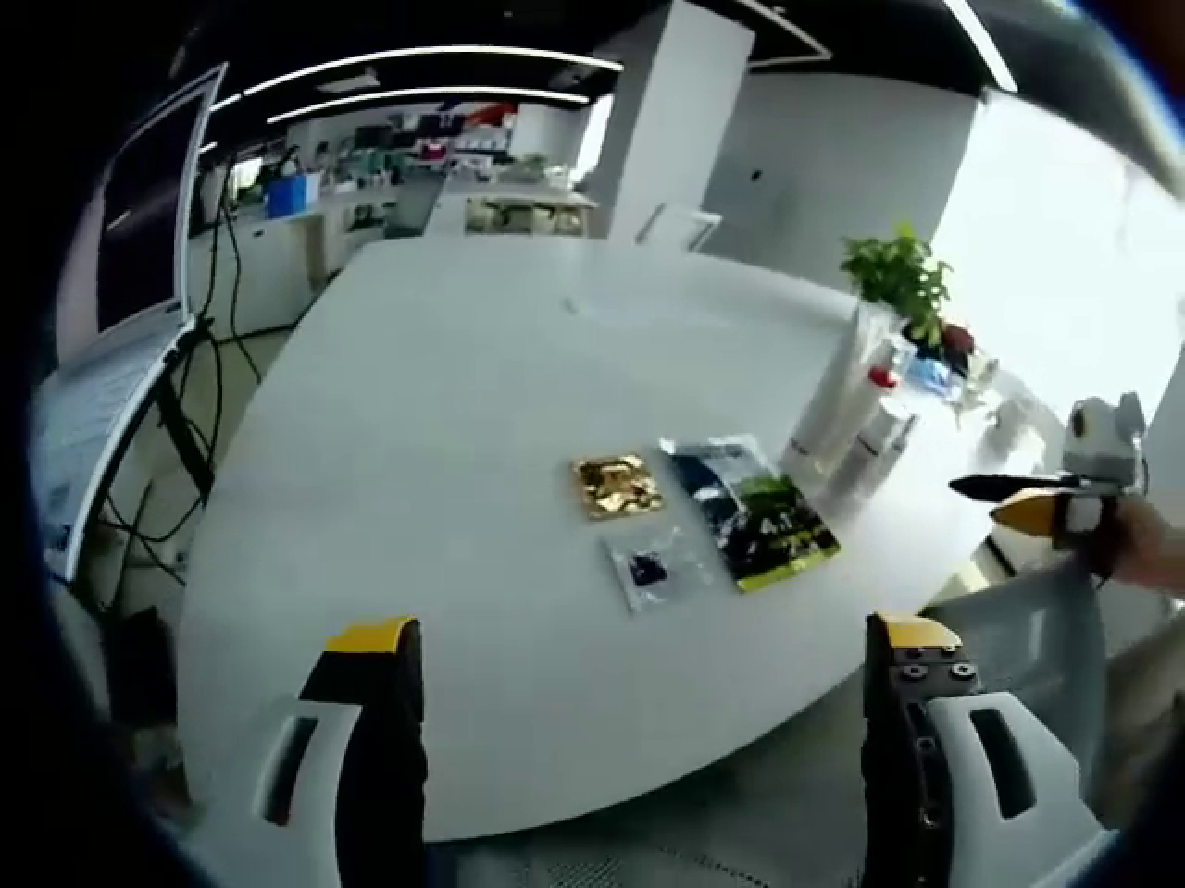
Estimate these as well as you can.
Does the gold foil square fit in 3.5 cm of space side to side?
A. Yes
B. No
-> B.
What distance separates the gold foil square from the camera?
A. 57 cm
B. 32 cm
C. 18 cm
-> B.
